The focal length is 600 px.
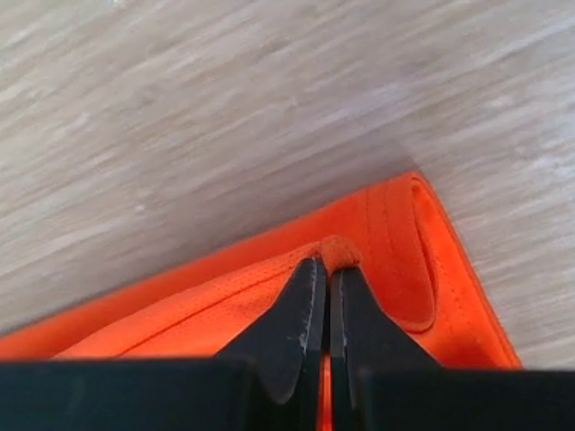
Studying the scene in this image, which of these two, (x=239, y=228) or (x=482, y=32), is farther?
(x=239, y=228)

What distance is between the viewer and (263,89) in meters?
0.21

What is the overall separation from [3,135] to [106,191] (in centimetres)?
5.1

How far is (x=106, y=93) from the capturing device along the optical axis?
23.7cm

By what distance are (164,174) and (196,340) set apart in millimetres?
67

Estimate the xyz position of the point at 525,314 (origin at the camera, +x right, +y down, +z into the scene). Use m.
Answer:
(0.083, 0.034, 0.203)

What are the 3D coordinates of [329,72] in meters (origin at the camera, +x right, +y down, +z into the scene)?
(0.015, -0.049, 0.206)

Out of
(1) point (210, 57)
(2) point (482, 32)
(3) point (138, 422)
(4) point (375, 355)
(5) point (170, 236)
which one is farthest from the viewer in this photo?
(5) point (170, 236)

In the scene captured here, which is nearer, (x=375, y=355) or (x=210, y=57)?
(x=375, y=355)

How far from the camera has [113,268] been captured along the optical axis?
0.838 ft

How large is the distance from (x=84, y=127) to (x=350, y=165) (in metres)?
0.11

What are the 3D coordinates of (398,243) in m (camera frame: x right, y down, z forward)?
(0.036, 0.009, 0.191)

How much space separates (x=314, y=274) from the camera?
131 mm

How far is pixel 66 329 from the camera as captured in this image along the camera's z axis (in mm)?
264

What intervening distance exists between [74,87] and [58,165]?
0.03m

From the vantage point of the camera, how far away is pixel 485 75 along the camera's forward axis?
189mm

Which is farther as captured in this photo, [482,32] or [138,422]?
[482,32]

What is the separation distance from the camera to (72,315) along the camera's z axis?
264 mm

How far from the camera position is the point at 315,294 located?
117 mm

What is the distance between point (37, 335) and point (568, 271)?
0.723 ft

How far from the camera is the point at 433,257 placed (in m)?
0.20

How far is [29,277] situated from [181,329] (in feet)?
0.32

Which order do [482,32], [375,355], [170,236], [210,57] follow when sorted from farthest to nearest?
[170,236] > [210,57] > [482,32] > [375,355]
